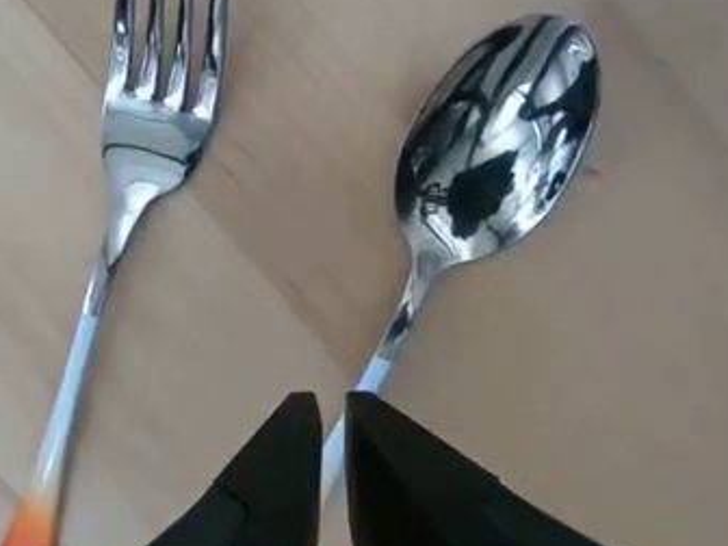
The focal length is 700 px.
**To line the spoon at <501, 111> up vertically with the fork at <148, 111> in the picture, must the spoon at <501, 111> slide to the right?
A. yes B. no**
B

**In image terms, which way, left or right, should the gripper shift to go from the fork at <148, 111> over to the spoon at <501, 111>?
A. left B. right**
B

